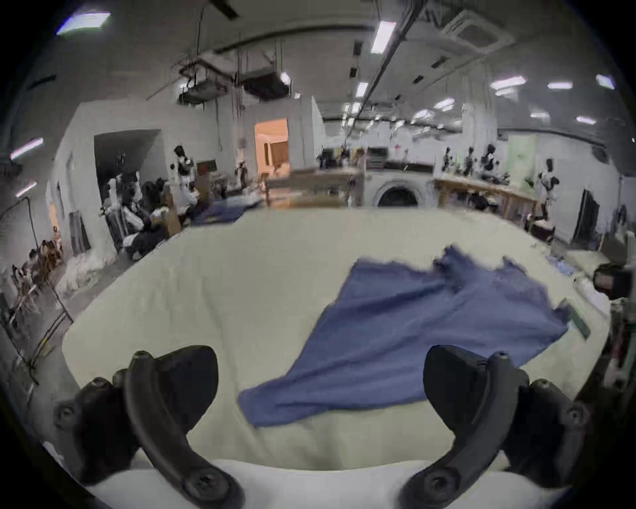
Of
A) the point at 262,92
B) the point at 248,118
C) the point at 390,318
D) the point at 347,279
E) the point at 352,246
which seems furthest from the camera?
the point at 248,118

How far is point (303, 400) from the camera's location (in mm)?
196

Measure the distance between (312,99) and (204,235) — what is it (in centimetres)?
641.9

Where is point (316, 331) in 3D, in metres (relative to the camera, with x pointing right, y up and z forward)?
(-0.004, -0.126, 0.297)

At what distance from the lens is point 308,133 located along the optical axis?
527.3cm

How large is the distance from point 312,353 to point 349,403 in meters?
0.096

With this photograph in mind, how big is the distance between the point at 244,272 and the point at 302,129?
627.3 cm

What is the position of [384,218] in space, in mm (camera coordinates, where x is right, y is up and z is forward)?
(311, 173, 847)

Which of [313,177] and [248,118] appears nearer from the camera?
[313,177]

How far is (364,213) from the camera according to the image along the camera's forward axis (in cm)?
95.3

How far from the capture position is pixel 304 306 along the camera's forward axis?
1.187ft

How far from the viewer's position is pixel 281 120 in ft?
16.747

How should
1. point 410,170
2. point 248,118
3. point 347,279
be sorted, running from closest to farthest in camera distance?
point 347,279 → point 410,170 → point 248,118

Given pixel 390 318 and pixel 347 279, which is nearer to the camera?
pixel 390 318

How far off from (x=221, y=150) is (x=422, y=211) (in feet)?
20.143

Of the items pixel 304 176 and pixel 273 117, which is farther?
pixel 273 117

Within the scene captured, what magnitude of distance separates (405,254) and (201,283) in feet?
1.896

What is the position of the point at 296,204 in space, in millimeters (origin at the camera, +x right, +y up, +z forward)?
(-209, 493, 1793)

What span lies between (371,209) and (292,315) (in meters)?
0.848

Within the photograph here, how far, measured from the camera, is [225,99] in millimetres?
4068

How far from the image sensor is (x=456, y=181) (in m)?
1.215

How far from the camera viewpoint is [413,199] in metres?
1.394

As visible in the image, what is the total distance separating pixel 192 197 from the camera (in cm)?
297.4
